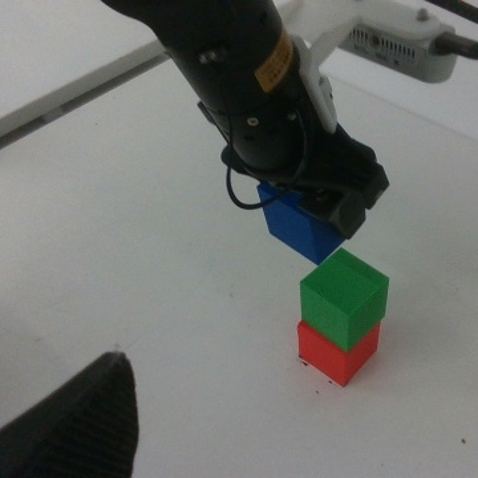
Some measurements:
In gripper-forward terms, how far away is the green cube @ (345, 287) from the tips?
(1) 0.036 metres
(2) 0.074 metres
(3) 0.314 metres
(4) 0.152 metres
3
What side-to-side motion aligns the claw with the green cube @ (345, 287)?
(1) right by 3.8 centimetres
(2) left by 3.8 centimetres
1
